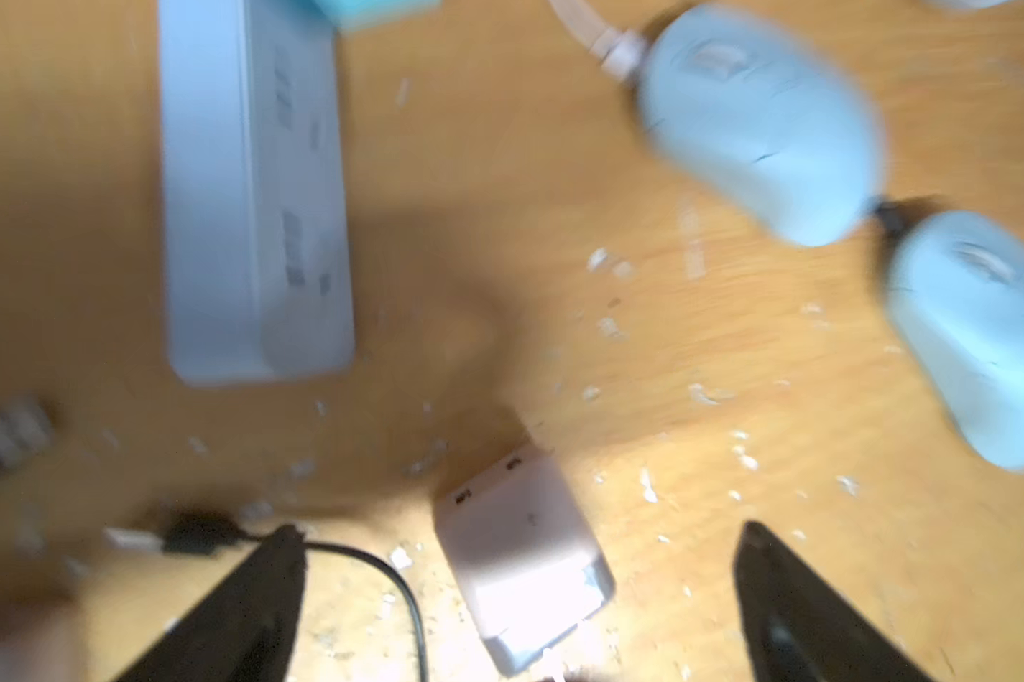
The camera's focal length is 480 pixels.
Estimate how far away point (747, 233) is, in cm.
19.2
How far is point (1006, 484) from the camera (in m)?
0.208
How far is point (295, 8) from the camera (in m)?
0.124
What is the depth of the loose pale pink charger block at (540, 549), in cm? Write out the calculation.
Real span ≈ 4.0 cm
Edge pixels: (461, 591), (589, 524)
Span in pixels = sqrt((589 - 461)^2 + (591 - 524)^2) = 144 px
Distance = focal length * real span / span in pixels = 480 * 4.0 / 144 = 13.3 cm
